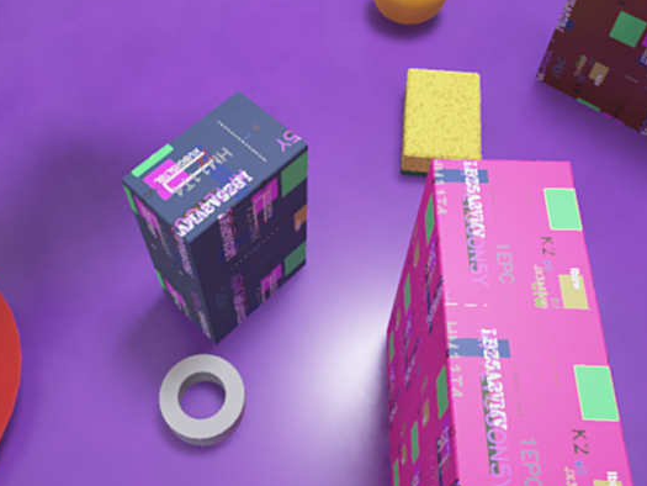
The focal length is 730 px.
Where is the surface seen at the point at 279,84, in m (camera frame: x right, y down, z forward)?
(-0.039, -0.138, 0.627)

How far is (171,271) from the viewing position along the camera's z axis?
459 millimetres

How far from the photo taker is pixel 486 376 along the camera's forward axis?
0.29 m

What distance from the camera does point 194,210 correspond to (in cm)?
38.9

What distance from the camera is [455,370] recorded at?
288mm

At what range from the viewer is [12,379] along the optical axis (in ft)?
1.54

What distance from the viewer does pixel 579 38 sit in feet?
1.90

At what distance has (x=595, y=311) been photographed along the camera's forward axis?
0.993 ft

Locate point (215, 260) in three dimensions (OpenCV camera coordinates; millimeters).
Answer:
(-63, 10, 418)

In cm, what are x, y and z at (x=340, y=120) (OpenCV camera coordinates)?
(1.4, -10.3, 60.9)

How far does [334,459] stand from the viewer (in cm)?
47.5

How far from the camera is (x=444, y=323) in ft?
0.98
